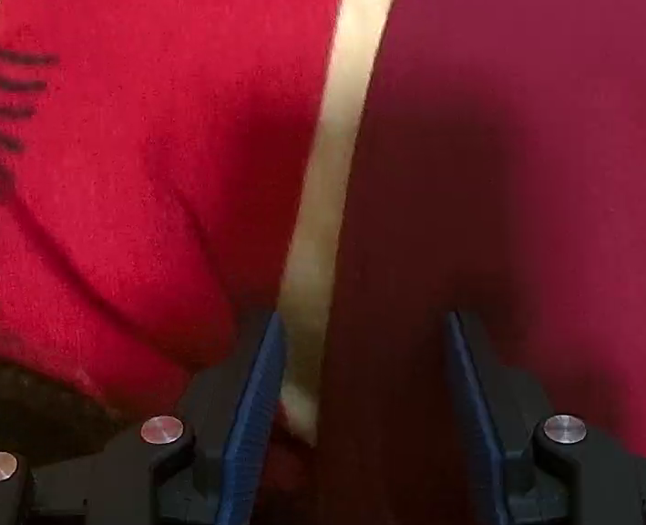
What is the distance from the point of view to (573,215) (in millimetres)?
125

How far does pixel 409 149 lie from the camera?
12.8cm

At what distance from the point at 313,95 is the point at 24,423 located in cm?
10.8

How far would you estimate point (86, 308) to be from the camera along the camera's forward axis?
11.8 centimetres

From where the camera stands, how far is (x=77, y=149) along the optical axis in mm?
128

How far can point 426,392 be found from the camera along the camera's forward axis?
0.117m

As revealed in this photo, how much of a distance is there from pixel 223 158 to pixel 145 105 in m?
0.026

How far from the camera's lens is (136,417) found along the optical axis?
4.46 inches

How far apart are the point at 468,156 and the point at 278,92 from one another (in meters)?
0.050

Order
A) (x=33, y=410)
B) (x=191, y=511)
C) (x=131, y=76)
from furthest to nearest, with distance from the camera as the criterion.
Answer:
(x=131, y=76)
(x=33, y=410)
(x=191, y=511)

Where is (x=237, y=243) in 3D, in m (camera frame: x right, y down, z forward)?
(-0.019, -0.004, 0.126)

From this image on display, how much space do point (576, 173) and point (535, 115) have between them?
18 mm

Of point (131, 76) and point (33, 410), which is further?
point (131, 76)

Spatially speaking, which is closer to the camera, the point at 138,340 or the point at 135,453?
the point at 135,453

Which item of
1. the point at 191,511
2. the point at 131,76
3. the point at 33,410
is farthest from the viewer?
the point at 131,76

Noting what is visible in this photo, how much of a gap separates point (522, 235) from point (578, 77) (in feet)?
0.165

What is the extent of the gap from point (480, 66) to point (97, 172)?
3.92 inches

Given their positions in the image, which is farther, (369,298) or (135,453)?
(369,298)

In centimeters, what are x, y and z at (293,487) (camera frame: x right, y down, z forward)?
(-0.7, 4.9, 11.6)

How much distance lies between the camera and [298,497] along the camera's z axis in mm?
115

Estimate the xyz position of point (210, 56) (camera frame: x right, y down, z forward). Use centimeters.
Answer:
(-3.0, -5.3, 13.7)

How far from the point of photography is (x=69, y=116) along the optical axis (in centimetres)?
13.1

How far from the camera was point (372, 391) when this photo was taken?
0.386ft
